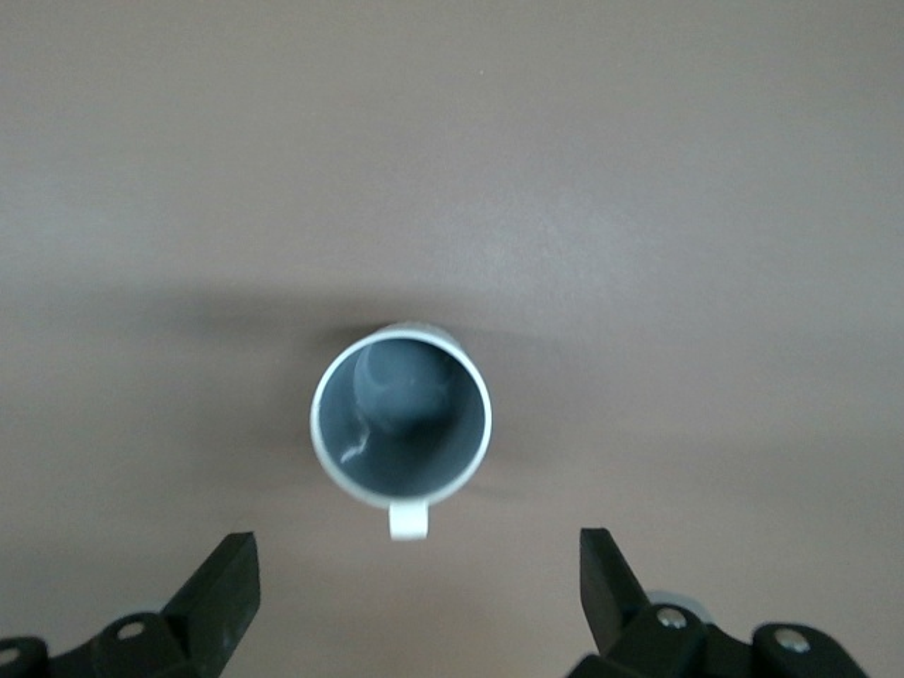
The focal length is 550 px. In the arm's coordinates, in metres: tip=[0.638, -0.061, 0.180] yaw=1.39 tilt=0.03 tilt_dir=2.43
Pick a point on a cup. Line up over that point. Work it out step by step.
Cup: at (400, 408)
Going straight down, the gripper lands at: (431, 408)
Error right in the image ≈ -0.020 m
Error up in the image ≈ -0.001 m
Image right, in the arm's axes = (cos(yaw), sin(yaw)) = (cos(1.39), sin(1.39)) = (0.180, 0.984)
Image up, in the arm's axes = (-sin(yaw), cos(yaw)) = (-0.984, 0.180)
Move = error right × image right + error up × image up = -0.020 × (0.180, 0.984) + (-0.001) × (-0.984, 0.180) = (-0.003, -0.020) m
New position = tip + move = (0.638, -0.061) + (-0.003, -0.020) = (0.635, -0.081) m
Distance to move = √((-0.003)² + (-0.020)²) = 0.02022 m
Lined up to begin with (within 0.02 m)? 0.02022 ≥ 0.02, so no
